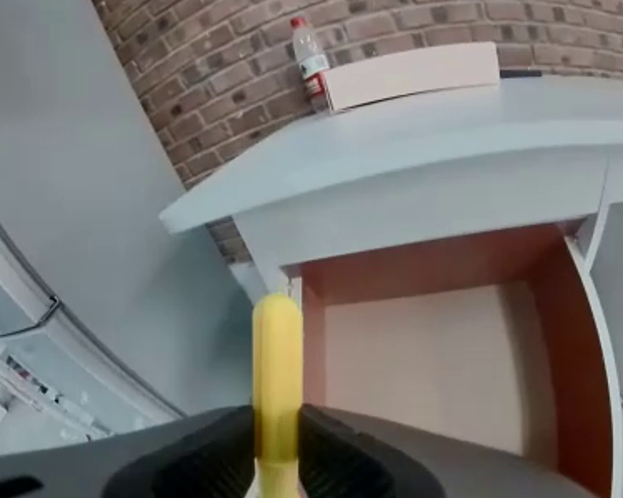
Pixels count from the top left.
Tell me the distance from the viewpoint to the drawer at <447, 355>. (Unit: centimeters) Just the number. 27.7
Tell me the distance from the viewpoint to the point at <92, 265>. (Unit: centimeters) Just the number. 36.8
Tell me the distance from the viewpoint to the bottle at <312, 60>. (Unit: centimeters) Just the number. 51.7
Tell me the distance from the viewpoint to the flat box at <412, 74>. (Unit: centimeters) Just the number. 31.6
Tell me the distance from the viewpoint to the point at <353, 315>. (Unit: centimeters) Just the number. 32.4
